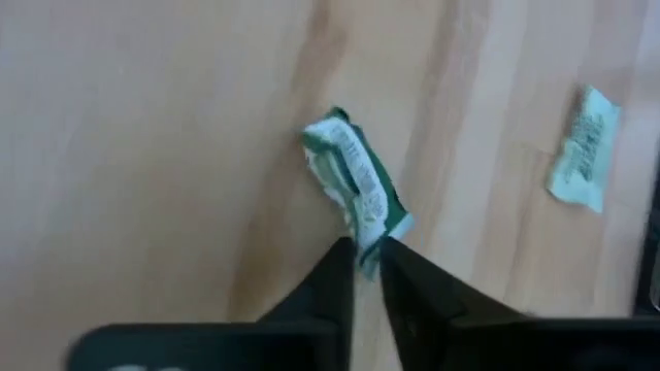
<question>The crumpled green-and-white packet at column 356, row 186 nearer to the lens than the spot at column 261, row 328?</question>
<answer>no</answer>
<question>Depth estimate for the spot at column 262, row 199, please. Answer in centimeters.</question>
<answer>I'd estimate 9.8 cm.</answer>
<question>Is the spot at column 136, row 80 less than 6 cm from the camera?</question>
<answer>no</answer>
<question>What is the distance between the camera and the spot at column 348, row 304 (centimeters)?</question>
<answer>6.8 cm.</answer>
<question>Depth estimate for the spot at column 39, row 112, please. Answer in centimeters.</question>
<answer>7.6 cm or so.</answer>
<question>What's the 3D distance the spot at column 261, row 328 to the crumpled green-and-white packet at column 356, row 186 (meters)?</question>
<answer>0.064 m</answer>
